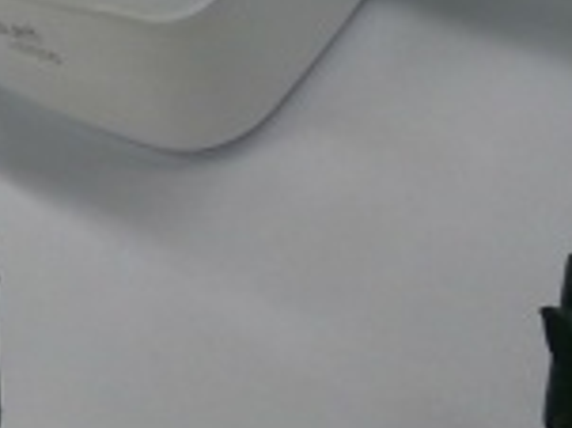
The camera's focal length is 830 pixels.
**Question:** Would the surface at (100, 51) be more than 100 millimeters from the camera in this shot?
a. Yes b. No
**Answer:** a

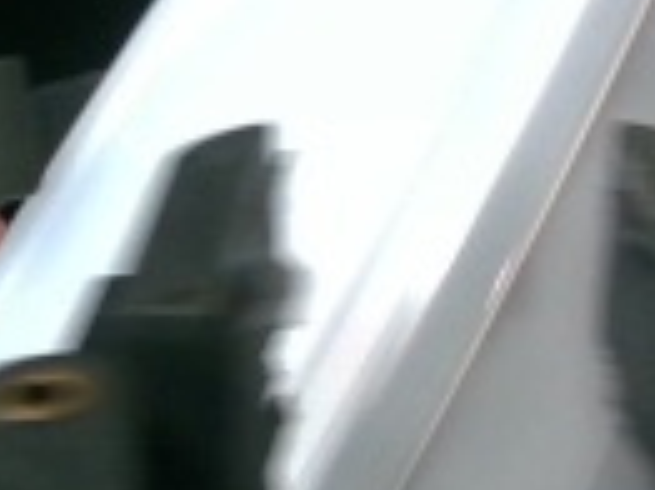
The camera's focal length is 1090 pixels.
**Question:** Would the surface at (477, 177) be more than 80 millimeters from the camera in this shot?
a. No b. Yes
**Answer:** b

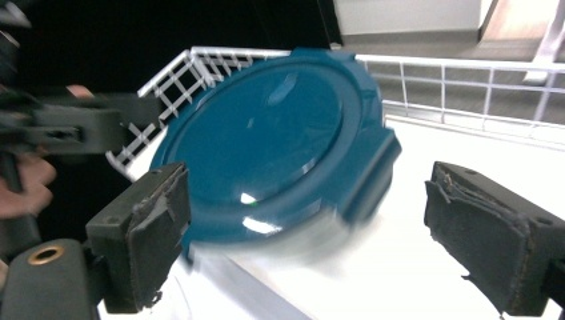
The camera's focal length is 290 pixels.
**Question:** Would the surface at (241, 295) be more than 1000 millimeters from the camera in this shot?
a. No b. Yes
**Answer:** a

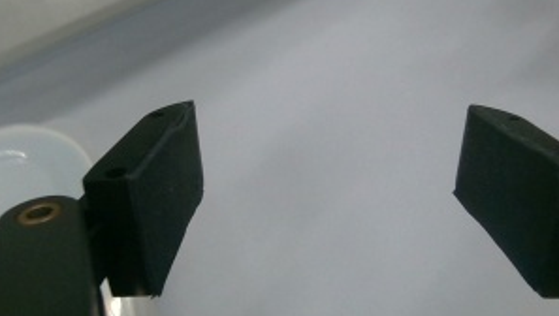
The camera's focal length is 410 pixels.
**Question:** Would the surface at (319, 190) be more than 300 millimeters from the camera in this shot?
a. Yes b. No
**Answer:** b

